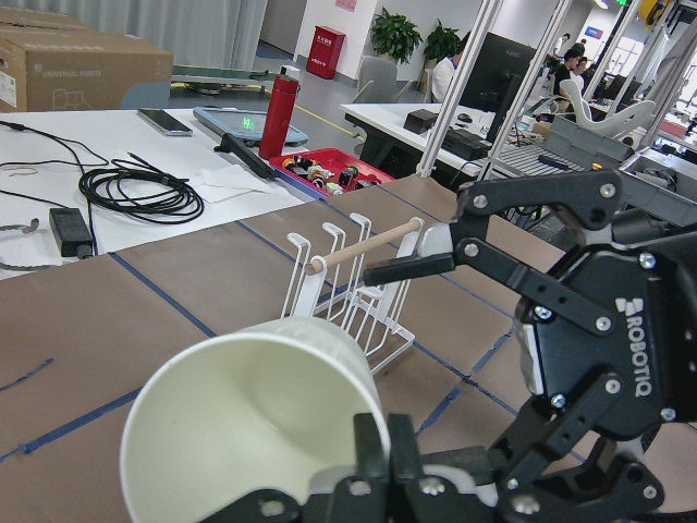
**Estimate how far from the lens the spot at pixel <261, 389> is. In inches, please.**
8.4 inches

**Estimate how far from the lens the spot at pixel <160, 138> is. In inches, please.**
50.7 inches

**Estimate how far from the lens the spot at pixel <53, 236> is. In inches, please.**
32.1 inches

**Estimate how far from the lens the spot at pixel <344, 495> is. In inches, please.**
4.4 inches

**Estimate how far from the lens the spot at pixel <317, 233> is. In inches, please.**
37.4 inches

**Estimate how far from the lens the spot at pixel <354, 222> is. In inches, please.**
41.0 inches

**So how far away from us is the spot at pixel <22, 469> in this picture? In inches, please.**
16.7 inches

